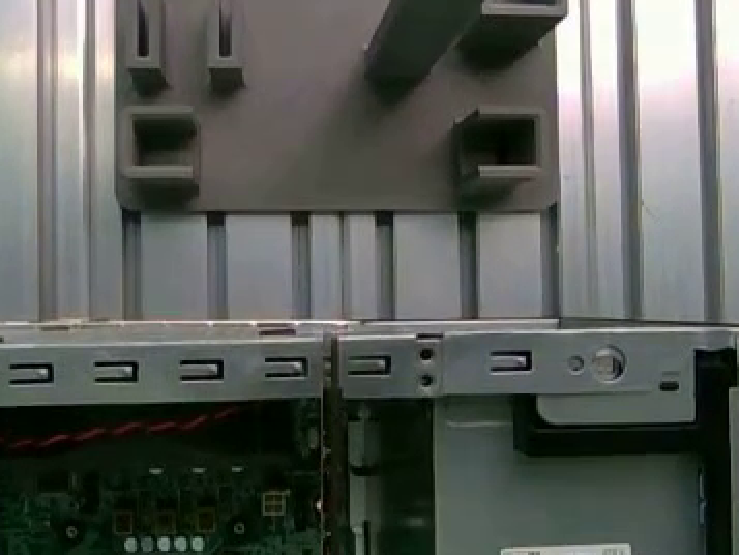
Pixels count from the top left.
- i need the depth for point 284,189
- 38.0 cm
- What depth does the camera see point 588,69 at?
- 40.9 cm
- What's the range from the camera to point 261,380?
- 21.3 cm
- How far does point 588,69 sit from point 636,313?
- 12.0 cm
